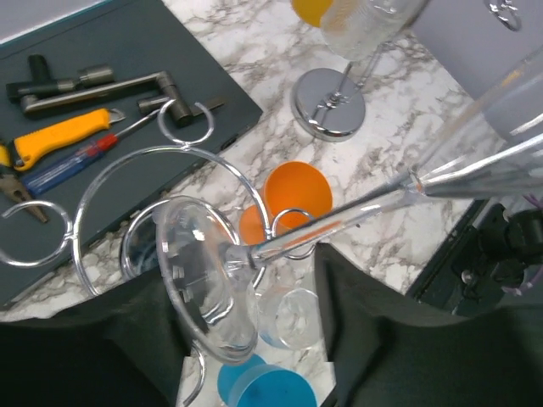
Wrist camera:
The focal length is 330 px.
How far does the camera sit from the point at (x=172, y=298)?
4.0 inches

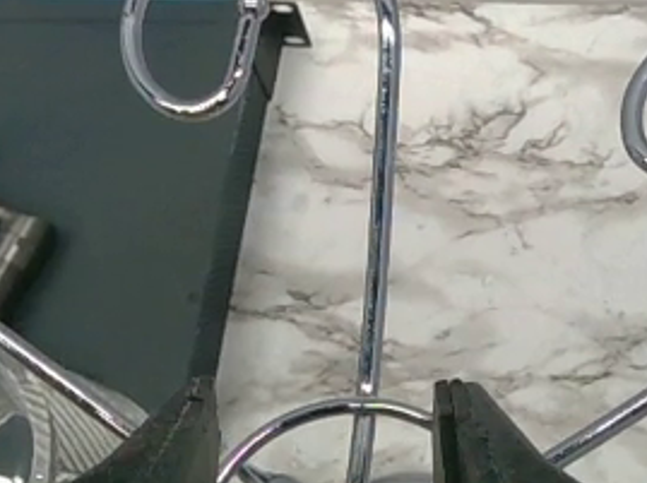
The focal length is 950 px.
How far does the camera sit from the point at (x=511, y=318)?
19.6 inches

